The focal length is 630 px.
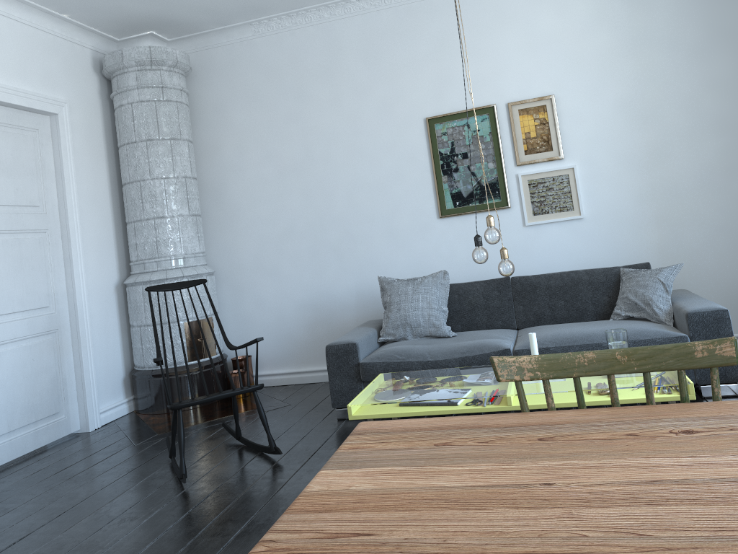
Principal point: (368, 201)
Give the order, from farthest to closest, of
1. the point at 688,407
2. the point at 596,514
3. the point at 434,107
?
the point at 434,107 → the point at 688,407 → the point at 596,514

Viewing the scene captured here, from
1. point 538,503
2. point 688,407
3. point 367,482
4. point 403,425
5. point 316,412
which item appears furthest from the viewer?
point 316,412

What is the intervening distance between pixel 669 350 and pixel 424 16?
429 cm

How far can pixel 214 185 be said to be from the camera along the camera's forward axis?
220 inches

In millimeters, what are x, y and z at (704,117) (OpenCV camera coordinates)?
(2427, -602, 4590)

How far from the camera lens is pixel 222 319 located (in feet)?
18.1

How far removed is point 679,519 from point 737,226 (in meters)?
4.37

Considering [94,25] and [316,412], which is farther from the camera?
[94,25]

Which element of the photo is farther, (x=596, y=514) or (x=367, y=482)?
(x=367, y=482)

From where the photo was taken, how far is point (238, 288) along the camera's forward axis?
550cm

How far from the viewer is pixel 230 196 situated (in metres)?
5.55

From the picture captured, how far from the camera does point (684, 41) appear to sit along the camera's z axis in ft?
15.2

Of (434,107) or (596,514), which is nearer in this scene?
(596,514)

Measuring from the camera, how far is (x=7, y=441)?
4.01 meters

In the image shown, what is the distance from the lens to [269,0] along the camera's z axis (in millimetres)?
5043

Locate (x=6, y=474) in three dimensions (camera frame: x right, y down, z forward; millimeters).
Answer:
(-2177, 1640, 3815)

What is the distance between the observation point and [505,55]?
4.97 m

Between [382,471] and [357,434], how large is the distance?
0.22 metres

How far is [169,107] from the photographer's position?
5180 mm

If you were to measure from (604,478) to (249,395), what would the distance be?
14.9ft

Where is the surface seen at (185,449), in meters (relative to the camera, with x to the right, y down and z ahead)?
(-1.11, 1.50, 3.85)

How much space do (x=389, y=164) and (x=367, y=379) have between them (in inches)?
73.9

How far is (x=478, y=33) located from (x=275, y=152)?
6.38ft
